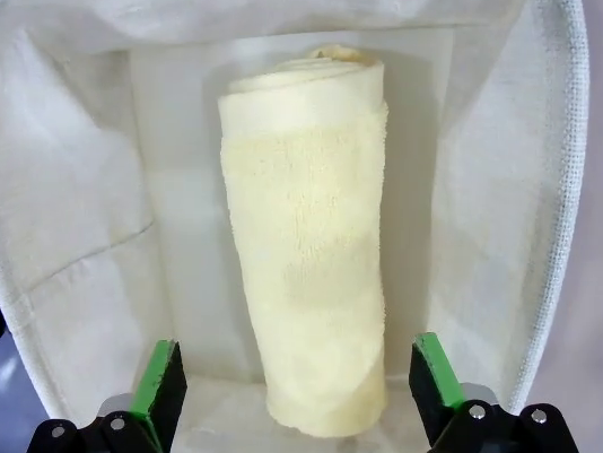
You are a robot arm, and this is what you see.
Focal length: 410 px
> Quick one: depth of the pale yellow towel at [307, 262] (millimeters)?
~184 mm.
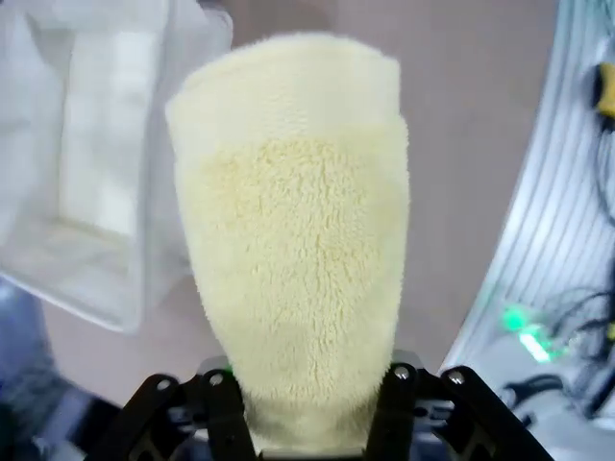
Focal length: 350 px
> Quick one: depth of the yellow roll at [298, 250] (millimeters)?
~89 mm.
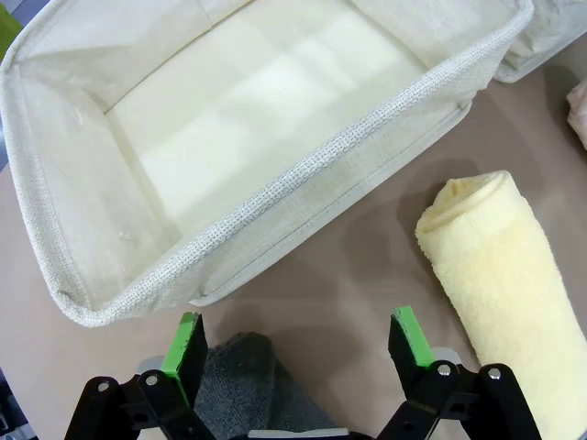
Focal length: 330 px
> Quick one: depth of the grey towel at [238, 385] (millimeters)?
~177 mm.
